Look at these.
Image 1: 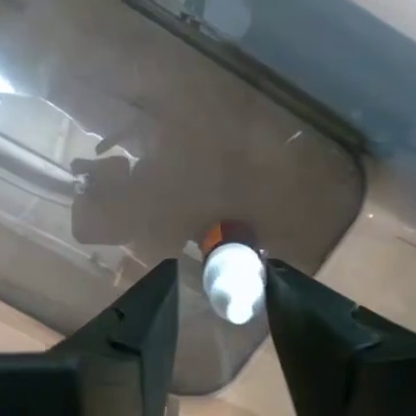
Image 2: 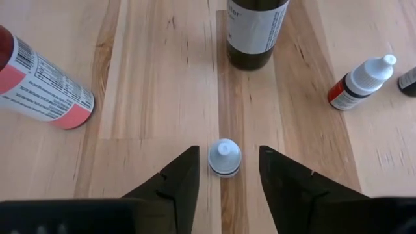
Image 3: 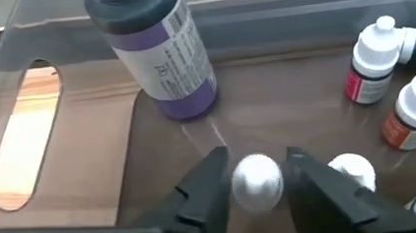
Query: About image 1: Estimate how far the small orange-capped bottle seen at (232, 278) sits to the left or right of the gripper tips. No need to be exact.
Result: right by 1 mm
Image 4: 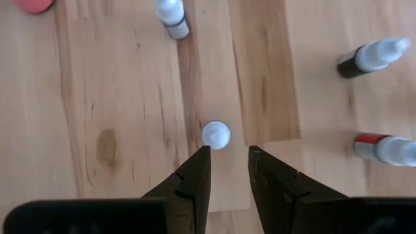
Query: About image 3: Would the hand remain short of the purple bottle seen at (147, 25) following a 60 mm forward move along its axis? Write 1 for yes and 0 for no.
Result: 0
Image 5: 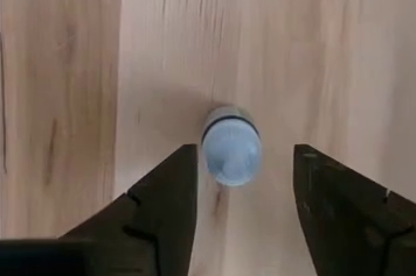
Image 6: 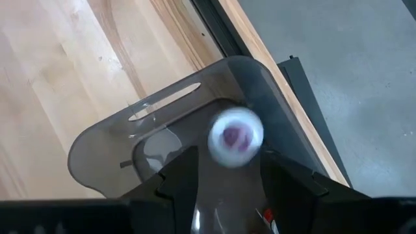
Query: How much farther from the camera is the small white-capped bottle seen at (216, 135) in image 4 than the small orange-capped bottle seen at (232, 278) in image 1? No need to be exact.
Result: 22 mm
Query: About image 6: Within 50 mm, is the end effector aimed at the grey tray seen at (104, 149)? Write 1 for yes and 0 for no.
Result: 0
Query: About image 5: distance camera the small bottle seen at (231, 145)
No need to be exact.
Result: 104 mm
